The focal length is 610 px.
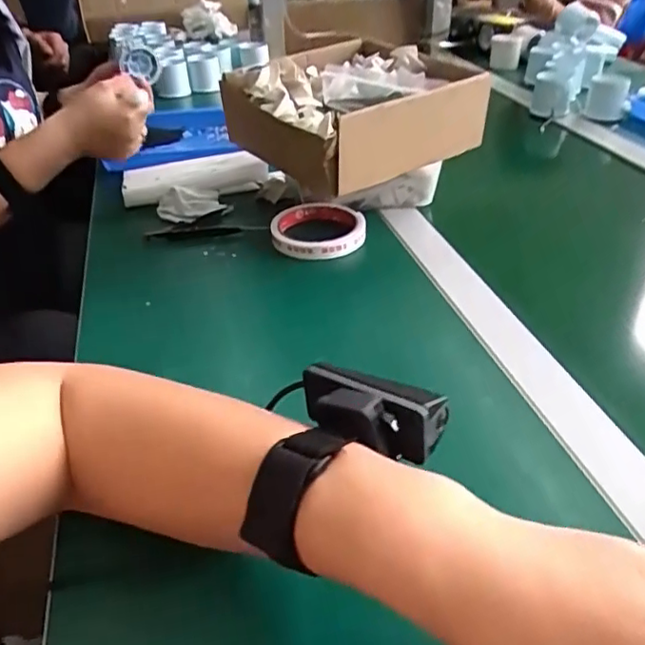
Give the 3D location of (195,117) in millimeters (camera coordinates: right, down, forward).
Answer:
(-178, -288, 858)

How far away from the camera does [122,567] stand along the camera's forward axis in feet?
1.006

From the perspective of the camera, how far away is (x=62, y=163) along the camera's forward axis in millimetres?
713

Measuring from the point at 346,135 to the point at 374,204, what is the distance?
6.07 inches

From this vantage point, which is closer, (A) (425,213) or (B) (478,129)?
(B) (478,129)

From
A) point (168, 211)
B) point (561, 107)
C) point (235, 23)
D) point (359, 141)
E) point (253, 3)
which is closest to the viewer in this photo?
point (359, 141)

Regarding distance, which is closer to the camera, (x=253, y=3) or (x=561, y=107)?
(x=561, y=107)

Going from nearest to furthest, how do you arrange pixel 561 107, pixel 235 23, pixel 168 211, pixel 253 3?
1. pixel 168 211
2. pixel 561 107
3. pixel 253 3
4. pixel 235 23

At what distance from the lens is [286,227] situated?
0.620 metres

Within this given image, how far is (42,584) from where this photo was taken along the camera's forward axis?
948 millimetres

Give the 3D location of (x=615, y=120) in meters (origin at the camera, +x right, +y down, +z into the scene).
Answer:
(0.416, -0.288, 0.869)

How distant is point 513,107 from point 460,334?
74.2 cm

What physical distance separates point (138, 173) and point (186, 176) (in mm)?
62

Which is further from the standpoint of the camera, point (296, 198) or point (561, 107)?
point (561, 107)

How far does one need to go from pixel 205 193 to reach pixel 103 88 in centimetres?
16.3

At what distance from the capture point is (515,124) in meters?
1.313

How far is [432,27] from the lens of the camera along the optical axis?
1.195 m

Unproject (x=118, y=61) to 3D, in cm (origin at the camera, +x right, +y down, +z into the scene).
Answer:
(-27.6, -35.4, 82.7)

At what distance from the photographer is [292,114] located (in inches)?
21.75

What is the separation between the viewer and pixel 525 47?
114.1 centimetres

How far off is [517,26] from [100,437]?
3.704 feet

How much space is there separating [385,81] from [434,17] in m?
0.708

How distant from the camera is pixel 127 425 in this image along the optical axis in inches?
12.51
